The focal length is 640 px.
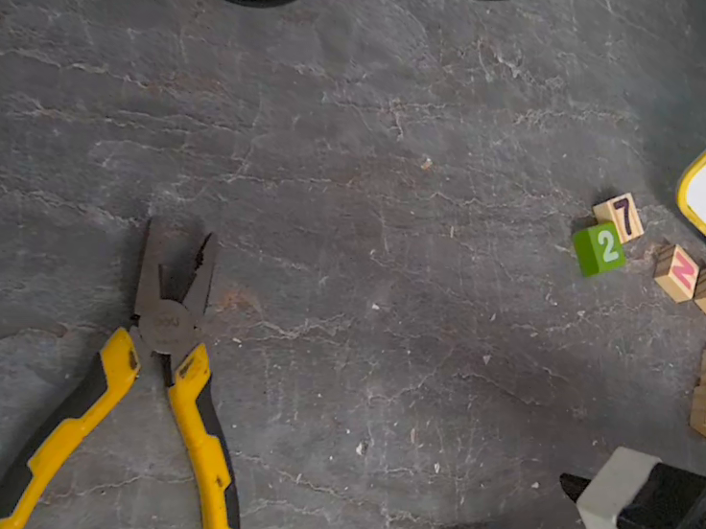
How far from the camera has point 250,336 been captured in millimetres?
305

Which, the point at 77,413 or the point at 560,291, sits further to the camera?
the point at 560,291

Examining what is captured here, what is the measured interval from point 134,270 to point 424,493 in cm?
17.3

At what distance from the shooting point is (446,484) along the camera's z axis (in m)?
0.335

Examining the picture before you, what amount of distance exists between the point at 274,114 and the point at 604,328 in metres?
0.251

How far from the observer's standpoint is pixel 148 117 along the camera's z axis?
30.7cm

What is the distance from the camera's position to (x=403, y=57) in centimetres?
38.8

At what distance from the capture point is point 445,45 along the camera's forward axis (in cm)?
40.6

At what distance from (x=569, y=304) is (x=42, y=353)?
298 mm

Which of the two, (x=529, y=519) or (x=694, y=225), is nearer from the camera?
(x=529, y=519)

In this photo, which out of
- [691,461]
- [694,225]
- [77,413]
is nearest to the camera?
[77,413]

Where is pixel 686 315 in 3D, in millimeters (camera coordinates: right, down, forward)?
(260, 37, 466)

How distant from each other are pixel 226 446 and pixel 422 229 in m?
0.158

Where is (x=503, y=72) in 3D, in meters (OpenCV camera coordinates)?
(0.103, -0.119, 0.426)

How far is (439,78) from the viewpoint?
1.305 feet

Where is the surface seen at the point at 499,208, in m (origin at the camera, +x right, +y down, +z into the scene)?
(0.094, -0.032, 0.398)

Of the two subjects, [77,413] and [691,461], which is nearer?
[77,413]

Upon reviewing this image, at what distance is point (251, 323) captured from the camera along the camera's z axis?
1.005ft

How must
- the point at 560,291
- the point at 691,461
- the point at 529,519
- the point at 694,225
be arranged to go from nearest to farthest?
the point at 529,519
the point at 560,291
the point at 691,461
the point at 694,225

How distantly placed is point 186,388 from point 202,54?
15.2cm

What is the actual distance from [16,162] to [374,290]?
0.540ft

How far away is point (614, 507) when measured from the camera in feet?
0.687

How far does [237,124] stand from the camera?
327mm
